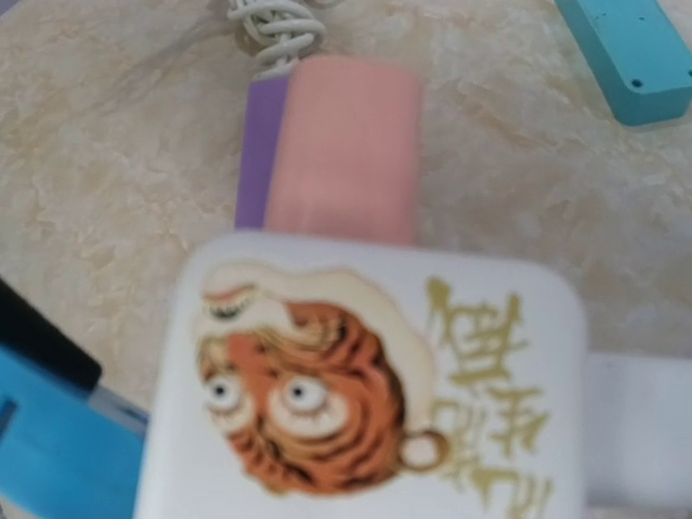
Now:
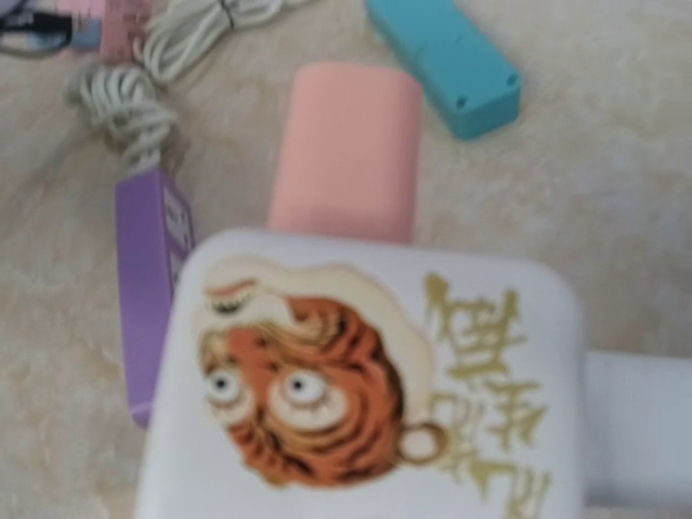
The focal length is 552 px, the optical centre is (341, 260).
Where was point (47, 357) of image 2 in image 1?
[134, 247]
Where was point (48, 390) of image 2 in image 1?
[129, 282]
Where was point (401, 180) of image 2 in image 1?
moved
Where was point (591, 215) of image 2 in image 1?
out of view
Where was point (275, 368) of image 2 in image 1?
moved
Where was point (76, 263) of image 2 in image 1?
[184, 157]
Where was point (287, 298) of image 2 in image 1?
moved
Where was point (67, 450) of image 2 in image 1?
[138, 349]
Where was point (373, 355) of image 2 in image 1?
moved
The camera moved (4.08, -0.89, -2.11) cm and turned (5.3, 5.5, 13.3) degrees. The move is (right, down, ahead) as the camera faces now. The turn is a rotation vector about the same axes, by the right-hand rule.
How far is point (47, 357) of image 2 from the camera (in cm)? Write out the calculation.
Same point in image 1: (134, 247)
Lens distortion: too large to triangulate
Estimated depth: about 34.5 cm
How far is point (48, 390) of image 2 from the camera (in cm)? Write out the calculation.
Same point in image 1: (129, 282)
Lens distortion: too large to triangulate
Estimated depth: about 33.3 cm
